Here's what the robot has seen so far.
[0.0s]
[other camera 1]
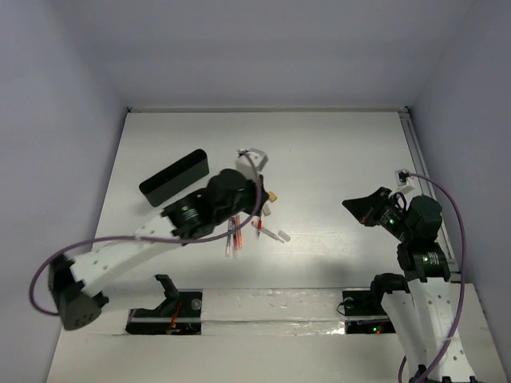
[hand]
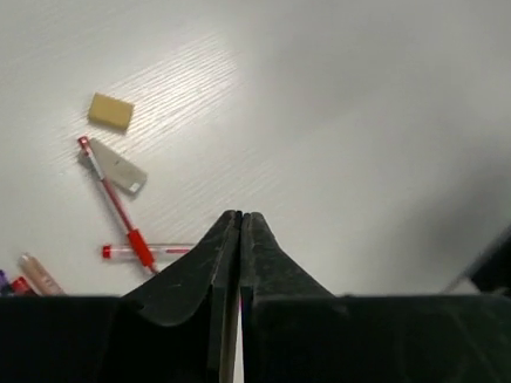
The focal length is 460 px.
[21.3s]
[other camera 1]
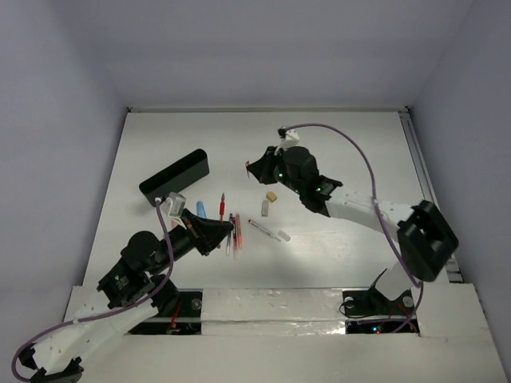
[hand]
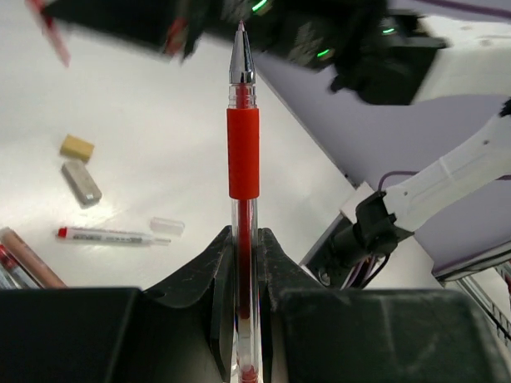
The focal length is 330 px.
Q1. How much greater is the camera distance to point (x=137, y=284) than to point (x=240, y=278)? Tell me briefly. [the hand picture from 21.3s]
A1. Around 24.2 centimeters, I think.

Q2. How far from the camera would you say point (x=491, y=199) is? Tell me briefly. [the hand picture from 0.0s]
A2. 46.8 centimeters from the camera.

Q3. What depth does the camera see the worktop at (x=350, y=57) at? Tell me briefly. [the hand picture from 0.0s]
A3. About 45.3 centimeters from the camera.

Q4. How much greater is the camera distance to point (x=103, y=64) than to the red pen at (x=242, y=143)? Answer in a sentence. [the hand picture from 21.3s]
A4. Point (x=103, y=64) is farther by 41.0 centimeters.

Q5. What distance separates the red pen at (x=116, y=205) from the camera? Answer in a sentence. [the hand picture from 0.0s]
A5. The red pen at (x=116, y=205) sits about 35.7 centimeters away.

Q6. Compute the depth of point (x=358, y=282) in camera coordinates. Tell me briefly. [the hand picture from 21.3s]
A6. 58.0 centimeters.

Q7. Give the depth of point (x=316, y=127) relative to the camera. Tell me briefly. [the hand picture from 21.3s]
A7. Maybe 85.5 centimeters.

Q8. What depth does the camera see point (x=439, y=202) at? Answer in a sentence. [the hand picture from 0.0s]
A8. It's roughly 45.0 centimeters from the lens.

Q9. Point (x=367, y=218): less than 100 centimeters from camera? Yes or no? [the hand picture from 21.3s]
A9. yes

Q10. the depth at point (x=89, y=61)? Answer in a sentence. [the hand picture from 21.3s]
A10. The camera is 50.0 centimeters from point (x=89, y=61).

